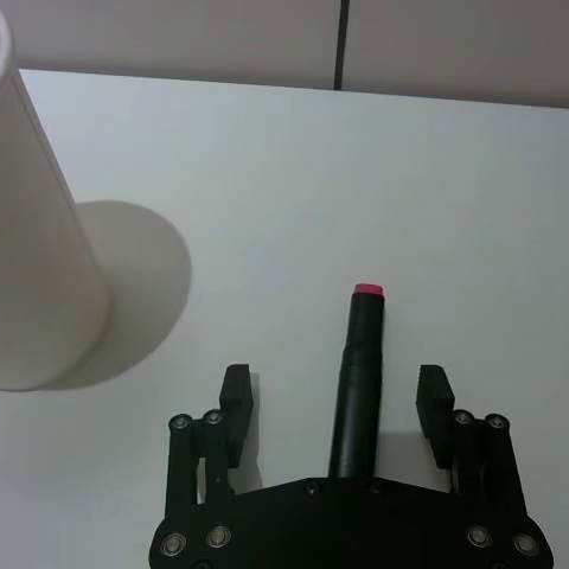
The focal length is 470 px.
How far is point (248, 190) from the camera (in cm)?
22.1
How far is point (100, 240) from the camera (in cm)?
20.4
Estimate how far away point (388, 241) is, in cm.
20.8
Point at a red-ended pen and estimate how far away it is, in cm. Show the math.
Position in the image: (359, 382)
Edges: (339, 379), (381, 383)
Size in the image = sqrt((381 - 339)^2 + (383 - 379)^2) = 42 px
True size ≈ 1.5 cm
Depth = focal length * true size / size in the image = 470 * 1.5 / 42 = 16.8 cm
